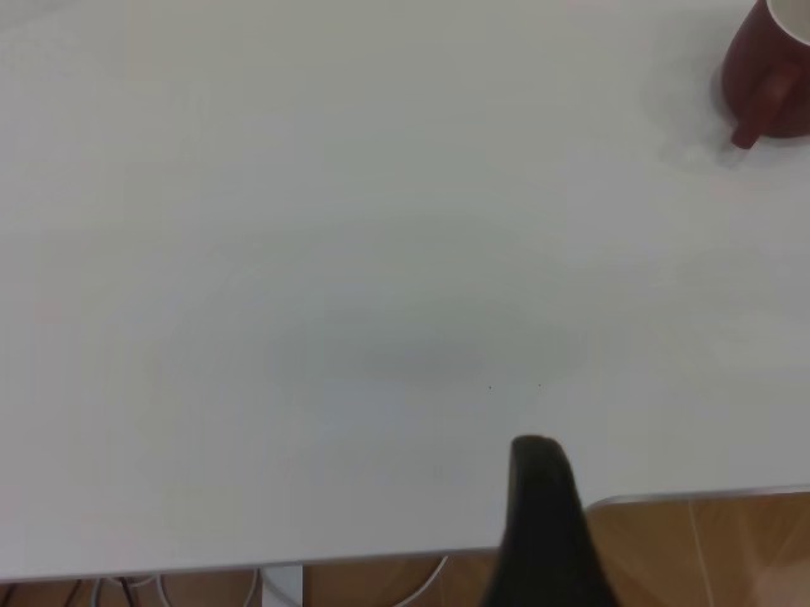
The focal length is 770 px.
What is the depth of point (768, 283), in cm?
51.1
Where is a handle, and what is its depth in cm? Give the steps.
Location: (768, 98)
Endpoints: (751, 96), (777, 112)
Apparent span = √((777 - 751)² + (112 - 96)²) = 31 px
Real span ≈ 2.0 cm
Depth = focal length · real span / apparent span = 770 · 2.0 / 31 = 49.7 cm
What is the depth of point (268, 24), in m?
0.61
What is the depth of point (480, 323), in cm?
50.3
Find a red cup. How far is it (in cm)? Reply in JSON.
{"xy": [766, 68], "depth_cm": 51.0}
